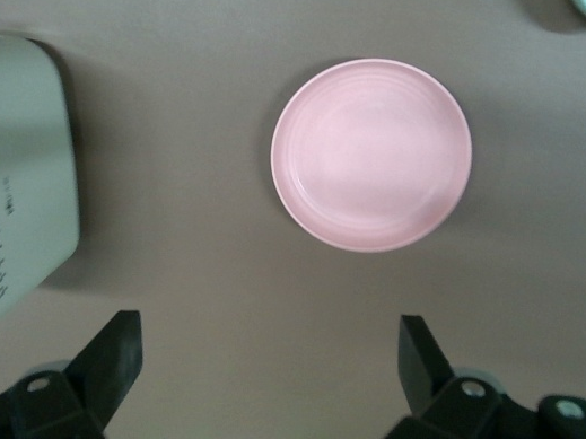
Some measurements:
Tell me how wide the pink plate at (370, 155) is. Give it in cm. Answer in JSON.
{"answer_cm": 20.3}
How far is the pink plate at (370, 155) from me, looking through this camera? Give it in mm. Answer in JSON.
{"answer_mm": 459}
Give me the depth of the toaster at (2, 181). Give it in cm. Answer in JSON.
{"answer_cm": 35.5}
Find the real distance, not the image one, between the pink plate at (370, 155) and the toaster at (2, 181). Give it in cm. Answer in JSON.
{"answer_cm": 33.5}
